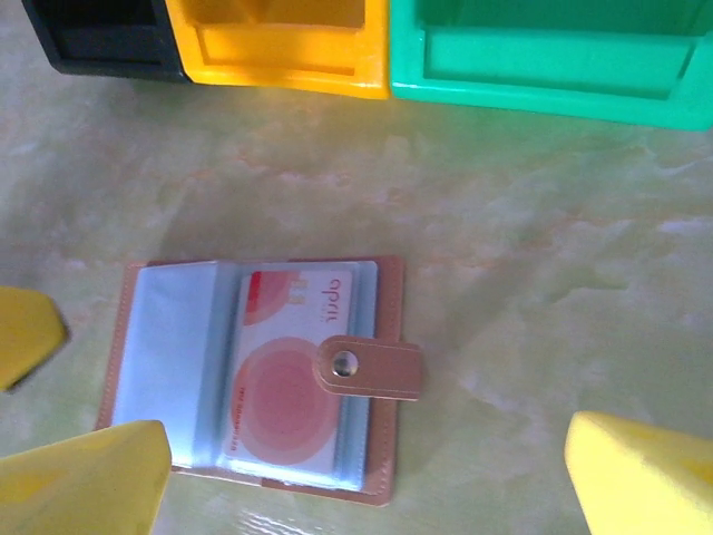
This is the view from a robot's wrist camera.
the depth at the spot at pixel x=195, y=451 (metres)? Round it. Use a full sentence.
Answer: By my estimate, the spot at pixel x=195, y=451 is 0.19 metres from the camera.
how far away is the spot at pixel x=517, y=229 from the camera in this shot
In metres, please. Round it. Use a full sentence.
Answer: The spot at pixel x=517, y=229 has a depth from the camera of 0.19 metres.
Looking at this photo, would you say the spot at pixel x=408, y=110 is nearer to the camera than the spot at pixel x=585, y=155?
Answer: nope
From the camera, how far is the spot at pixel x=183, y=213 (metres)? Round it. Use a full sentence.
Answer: The camera depth at the spot at pixel x=183, y=213 is 0.25 metres.
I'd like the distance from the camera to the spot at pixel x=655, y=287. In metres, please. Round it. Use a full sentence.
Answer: From where the picture was taken, the spot at pixel x=655, y=287 is about 0.16 metres away.
